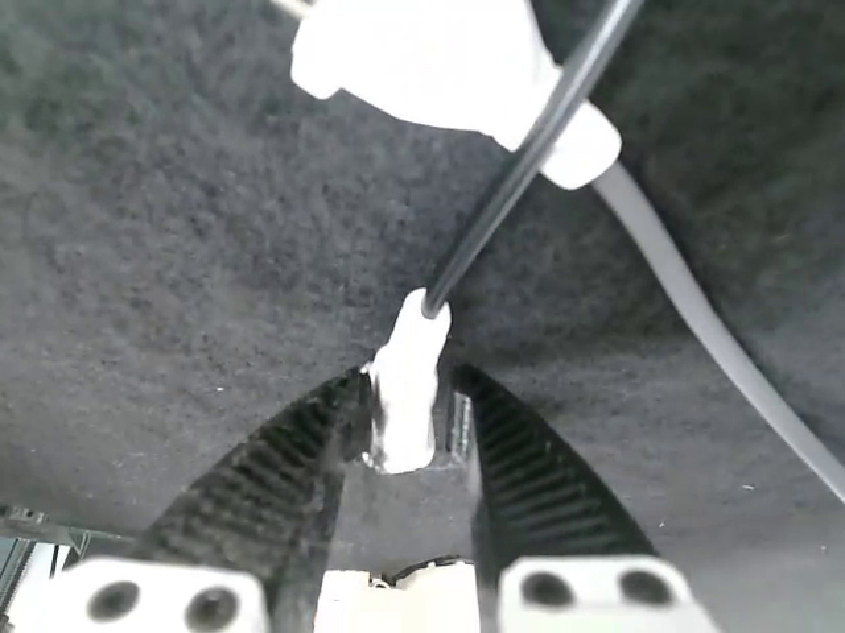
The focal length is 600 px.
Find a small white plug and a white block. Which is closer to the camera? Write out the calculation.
Small white plug: pixel (403, 363), depth ≈ 11.5 cm
White block: pixel (423, 60), depth ≈ 6.9 cm
Compare the depths: 6.9 < 11.5
Answer: white block
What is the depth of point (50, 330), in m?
0.133
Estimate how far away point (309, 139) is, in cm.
8.7
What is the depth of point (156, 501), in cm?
22.1
